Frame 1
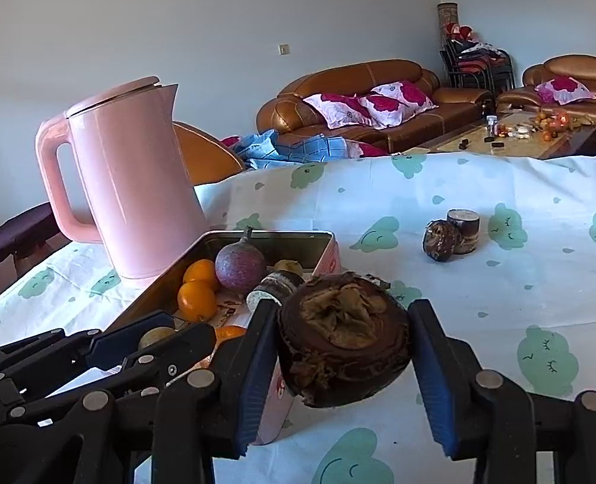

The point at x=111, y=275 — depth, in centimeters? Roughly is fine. ~46 centimeters
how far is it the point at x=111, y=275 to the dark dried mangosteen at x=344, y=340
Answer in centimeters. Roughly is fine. ~45 centimeters
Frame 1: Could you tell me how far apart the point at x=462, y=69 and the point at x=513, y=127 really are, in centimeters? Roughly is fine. ~213 centimeters
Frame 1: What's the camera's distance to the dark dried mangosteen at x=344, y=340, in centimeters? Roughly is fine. ~10 centimeters
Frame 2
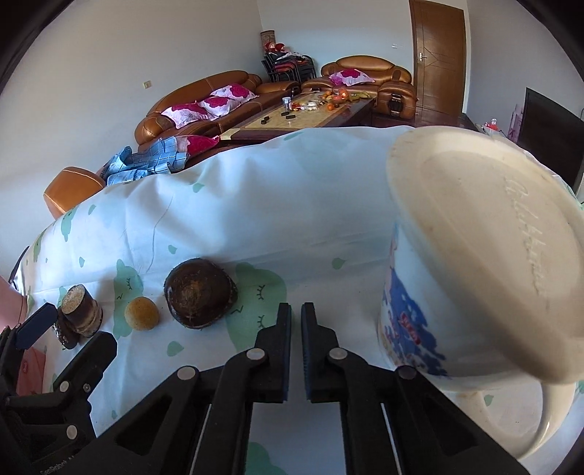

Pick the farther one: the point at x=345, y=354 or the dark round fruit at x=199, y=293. the dark round fruit at x=199, y=293
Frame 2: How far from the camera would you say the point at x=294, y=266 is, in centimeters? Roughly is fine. ~14 centimeters
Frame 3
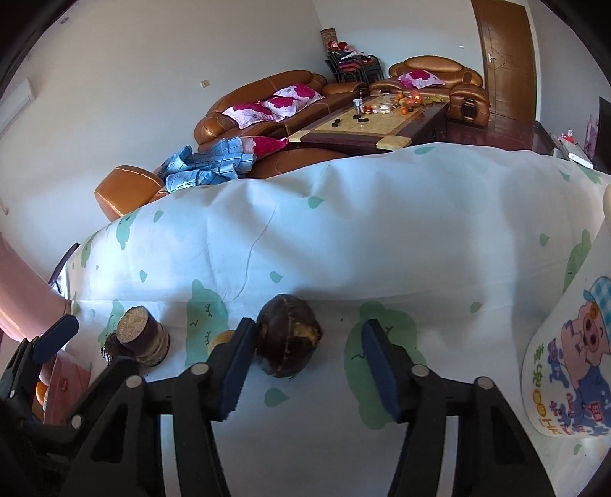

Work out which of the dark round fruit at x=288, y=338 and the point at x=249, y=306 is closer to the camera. the dark round fruit at x=288, y=338
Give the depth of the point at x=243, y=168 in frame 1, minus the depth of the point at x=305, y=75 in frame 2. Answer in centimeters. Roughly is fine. -143 centimeters
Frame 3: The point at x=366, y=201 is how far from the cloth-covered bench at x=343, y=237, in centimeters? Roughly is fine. ~2 centimeters
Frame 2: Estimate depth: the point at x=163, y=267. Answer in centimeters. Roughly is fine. ~15 centimeters
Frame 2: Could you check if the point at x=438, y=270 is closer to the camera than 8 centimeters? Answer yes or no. yes
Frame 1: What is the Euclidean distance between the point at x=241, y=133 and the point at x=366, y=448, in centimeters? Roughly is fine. ~275 centimeters
